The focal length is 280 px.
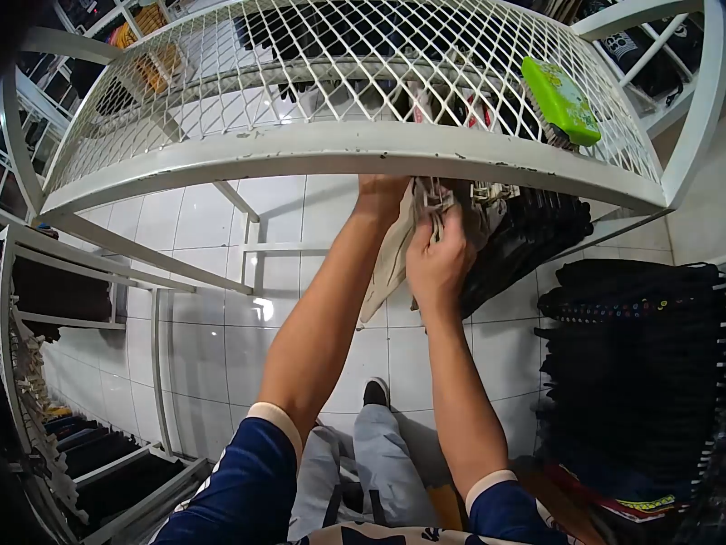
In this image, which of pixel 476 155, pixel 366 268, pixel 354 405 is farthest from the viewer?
pixel 354 405

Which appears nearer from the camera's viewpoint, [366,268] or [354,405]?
[366,268]

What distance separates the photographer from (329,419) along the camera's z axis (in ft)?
4.069

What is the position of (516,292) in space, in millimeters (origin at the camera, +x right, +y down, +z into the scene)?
(762, 102, 1241)

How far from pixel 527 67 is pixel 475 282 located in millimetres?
371

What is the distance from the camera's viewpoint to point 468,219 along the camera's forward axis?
40.6cm

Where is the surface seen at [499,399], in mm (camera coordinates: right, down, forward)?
(691, 659, 1205)

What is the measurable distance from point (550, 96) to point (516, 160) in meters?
0.074

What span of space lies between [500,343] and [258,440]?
49.68 inches

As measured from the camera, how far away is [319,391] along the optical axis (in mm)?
293

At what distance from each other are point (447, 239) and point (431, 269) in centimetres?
3.8

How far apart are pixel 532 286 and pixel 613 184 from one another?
1236 millimetres

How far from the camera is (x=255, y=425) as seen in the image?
229 mm

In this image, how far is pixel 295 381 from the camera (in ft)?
0.902

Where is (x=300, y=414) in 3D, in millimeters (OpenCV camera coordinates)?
(-70, 152, 268)

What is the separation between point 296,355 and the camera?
10.91 inches

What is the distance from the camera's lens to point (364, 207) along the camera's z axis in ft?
0.996

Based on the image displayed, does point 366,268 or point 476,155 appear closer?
point 476,155

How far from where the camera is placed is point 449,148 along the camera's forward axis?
0.190m

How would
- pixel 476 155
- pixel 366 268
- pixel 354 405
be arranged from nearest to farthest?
pixel 476 155
pixel 366 268
pixel 354 405

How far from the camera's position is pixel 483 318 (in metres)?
1.220

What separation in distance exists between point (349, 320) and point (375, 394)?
0.992 m
